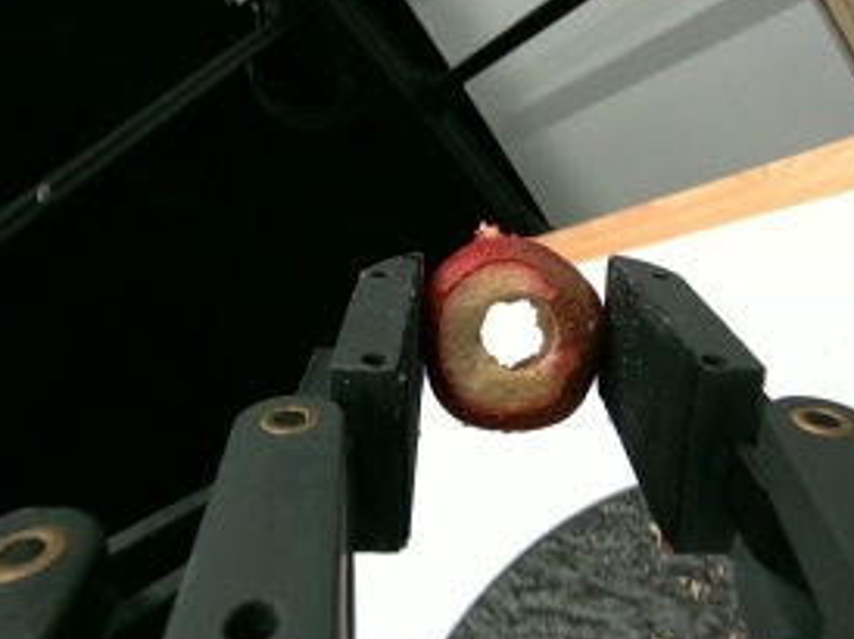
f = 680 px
> need width of the fruit slice
(Unit: mm) Leave out the unit.
27
